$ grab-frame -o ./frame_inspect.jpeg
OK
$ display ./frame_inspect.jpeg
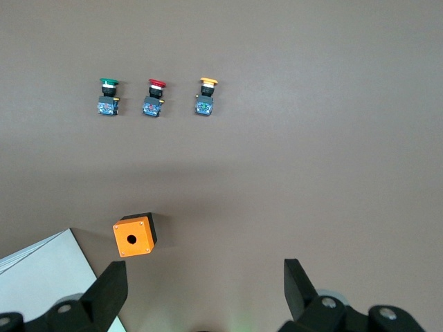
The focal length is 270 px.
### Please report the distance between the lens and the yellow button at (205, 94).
0.597 meters

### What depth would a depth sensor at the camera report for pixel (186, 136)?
0.632 meters

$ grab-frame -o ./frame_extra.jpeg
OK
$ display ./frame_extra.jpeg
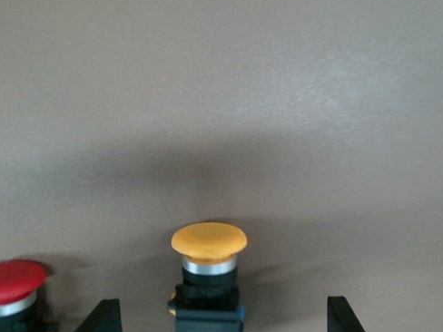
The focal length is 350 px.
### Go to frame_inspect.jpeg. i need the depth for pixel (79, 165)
0.646 meters

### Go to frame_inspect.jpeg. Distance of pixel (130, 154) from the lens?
0.640 meters

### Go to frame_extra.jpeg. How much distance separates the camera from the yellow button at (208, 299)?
0.185 meters

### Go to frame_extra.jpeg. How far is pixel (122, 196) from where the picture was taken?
0.210 meters

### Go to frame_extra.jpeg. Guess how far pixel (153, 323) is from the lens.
0.216 meters

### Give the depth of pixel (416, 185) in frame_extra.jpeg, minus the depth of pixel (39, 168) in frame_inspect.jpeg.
-0.455 meters

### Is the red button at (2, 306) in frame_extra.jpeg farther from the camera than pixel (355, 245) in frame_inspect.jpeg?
No

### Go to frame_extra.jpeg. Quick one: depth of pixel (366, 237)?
0.199 meters

